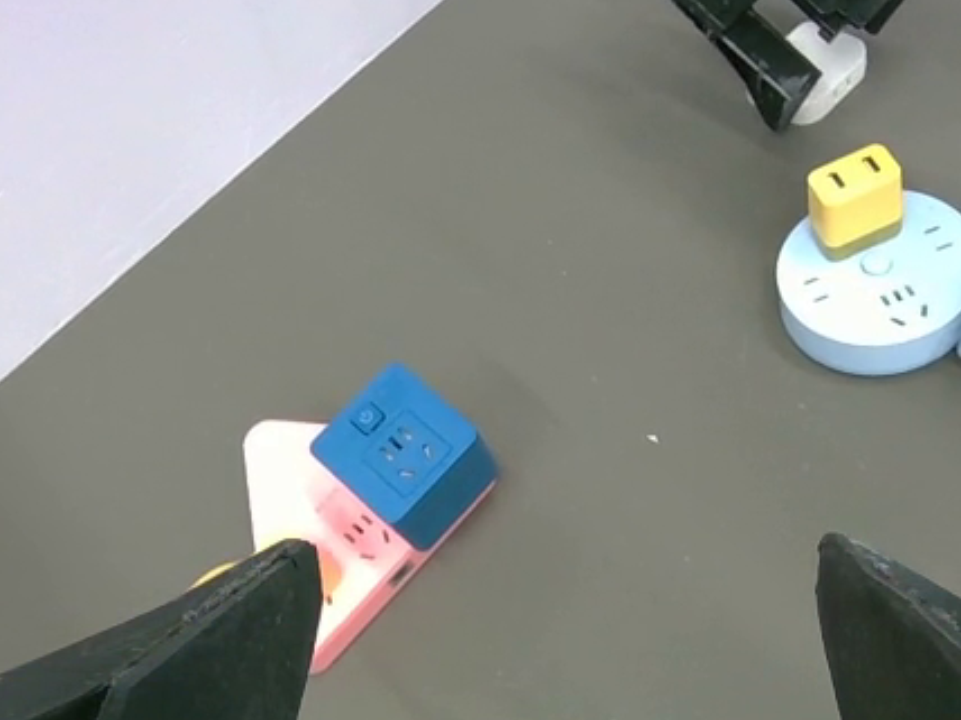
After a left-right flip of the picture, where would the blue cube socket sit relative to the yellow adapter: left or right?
right

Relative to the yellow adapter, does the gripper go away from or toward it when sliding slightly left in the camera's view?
away from

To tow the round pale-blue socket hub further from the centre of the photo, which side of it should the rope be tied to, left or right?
right

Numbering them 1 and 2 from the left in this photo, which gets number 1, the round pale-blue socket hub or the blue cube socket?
the blue cube socket

